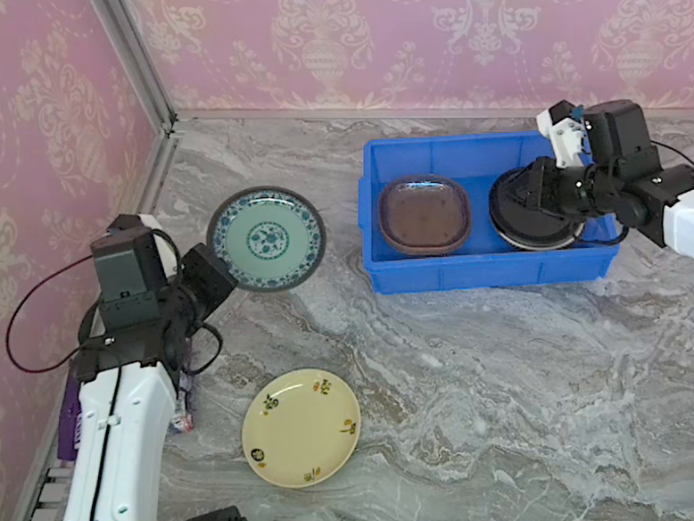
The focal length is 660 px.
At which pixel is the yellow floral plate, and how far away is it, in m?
(301, 426), 0.868 m
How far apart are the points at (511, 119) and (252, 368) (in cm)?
62.2
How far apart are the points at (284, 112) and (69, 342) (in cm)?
52.8
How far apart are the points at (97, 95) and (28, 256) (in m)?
0.297
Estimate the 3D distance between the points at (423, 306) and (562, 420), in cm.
25.5
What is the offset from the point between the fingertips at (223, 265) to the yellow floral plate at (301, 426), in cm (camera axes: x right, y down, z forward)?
9.3, 21.5, 2.4
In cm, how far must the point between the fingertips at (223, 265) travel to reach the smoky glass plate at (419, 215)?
32.7
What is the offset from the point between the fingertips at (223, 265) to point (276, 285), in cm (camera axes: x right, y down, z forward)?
6.5, 2.7, 0.6
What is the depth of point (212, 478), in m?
0.839
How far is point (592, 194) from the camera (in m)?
0.775
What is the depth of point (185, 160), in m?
1.177
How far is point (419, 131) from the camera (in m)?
1.214
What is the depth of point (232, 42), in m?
1.156
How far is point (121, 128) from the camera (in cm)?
114.8
